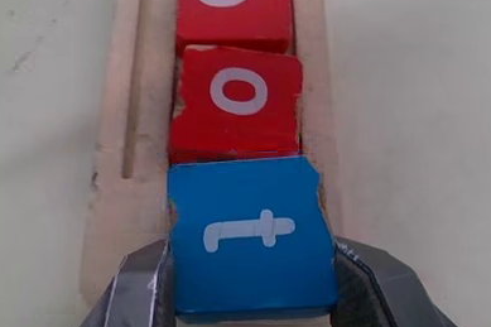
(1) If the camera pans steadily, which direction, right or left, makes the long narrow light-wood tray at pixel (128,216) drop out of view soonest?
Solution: Right.
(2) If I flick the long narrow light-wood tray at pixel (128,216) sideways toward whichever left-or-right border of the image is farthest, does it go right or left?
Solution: Right.
